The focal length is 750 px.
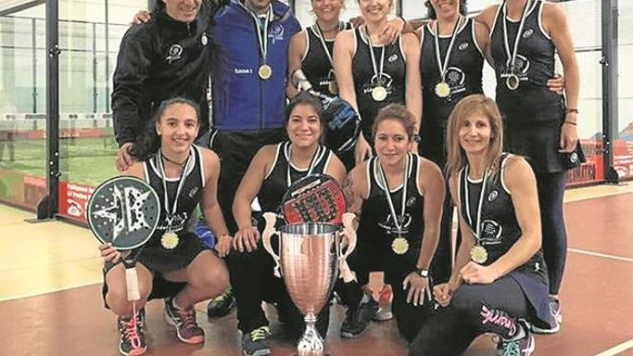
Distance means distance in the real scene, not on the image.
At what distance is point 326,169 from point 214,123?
1.94ft

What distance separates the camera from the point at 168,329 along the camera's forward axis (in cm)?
315

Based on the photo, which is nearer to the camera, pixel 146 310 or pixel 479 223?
pixel 479 223

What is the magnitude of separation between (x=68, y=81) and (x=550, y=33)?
4.82m

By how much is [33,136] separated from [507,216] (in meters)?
5.61

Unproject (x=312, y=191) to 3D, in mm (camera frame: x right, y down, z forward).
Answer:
(-13, 46, 2595)

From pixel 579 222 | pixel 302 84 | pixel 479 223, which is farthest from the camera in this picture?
pixel 579 222

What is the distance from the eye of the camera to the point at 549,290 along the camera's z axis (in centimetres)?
283

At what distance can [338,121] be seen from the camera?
292 cm

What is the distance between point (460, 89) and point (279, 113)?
755 millimetres

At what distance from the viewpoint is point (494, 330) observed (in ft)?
7.91

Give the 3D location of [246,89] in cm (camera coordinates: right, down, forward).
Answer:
(-29, -36, 310)

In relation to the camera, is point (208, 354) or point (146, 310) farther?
point (146, 310)

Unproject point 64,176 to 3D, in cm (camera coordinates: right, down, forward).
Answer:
(-214, -1, 648)

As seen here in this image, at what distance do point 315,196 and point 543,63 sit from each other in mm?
1077

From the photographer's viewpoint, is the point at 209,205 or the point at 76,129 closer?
the point at 209,205

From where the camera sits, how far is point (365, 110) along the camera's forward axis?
3.05m

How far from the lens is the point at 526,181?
8.19 ft

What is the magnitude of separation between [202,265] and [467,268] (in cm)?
103

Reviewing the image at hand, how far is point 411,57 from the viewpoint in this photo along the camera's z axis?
9.78 ft

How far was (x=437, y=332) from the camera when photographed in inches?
99.9

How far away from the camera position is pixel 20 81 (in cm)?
748

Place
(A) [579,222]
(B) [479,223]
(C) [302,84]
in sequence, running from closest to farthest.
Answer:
(B) [479,223], (C) [302,84], (A) [579,222]
